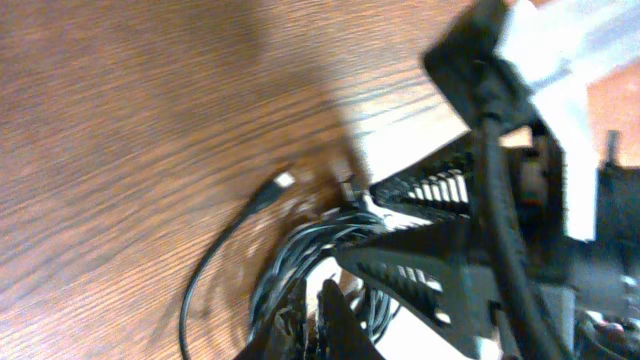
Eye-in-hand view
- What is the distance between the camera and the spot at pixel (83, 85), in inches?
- That's 5.2 in.
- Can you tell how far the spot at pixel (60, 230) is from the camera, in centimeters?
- About 13.5 cm from the camera.
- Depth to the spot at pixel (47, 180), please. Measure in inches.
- 5.1 in, roughly.
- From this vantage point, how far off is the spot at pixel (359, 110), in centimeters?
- Estimated at 20.4 cm.
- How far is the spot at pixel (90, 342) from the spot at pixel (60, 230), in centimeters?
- 5.5 cm or so.
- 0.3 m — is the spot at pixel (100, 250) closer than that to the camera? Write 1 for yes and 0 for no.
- 1
